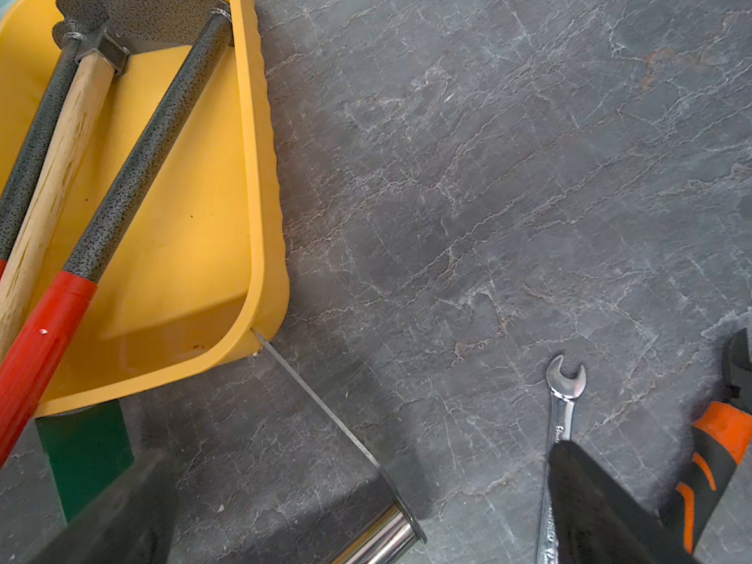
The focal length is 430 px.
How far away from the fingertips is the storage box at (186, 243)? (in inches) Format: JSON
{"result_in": 11.3}

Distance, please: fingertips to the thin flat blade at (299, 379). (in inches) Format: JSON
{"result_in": 7.9}

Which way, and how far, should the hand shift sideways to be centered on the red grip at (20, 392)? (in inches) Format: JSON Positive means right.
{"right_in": -7.6}

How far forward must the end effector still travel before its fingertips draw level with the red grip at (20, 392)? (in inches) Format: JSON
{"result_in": 4.6}

